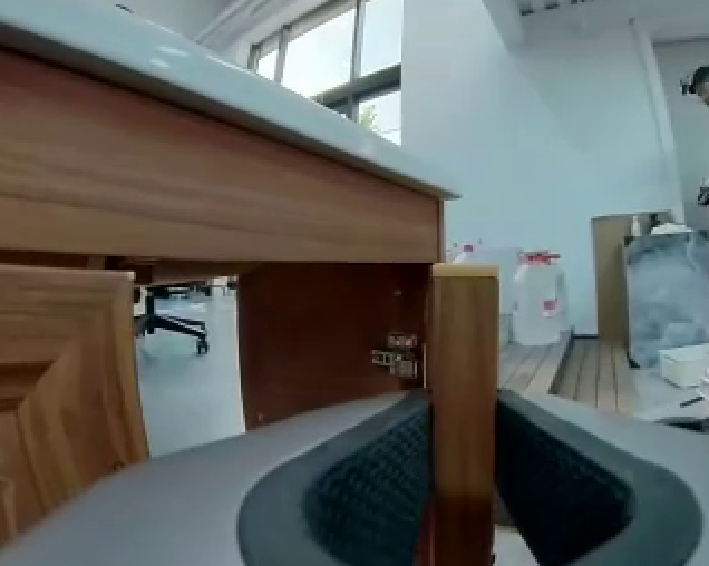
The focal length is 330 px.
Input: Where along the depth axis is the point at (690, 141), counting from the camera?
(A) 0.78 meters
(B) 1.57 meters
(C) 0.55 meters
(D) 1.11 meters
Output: (B) 1.57 meters
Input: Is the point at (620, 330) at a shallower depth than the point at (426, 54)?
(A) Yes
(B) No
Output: (A) Yes
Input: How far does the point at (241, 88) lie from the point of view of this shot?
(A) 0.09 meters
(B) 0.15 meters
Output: (B) 0.15 meters
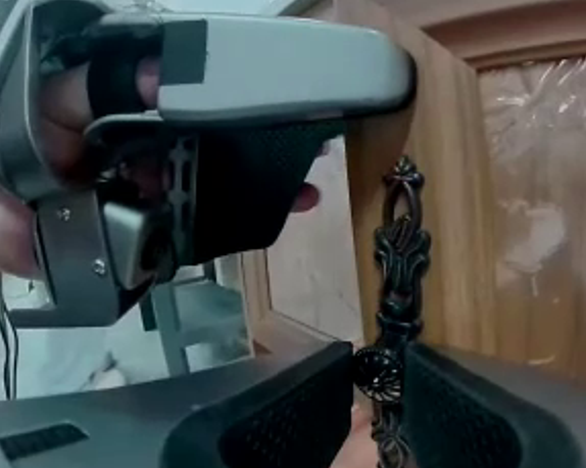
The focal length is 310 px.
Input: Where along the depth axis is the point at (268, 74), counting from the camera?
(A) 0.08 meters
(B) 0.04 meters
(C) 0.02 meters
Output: (A) 0.08 meters
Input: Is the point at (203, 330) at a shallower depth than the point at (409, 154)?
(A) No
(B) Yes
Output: (A) No
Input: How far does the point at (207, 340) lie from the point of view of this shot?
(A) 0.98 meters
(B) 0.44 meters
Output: (A) 0.98 meters
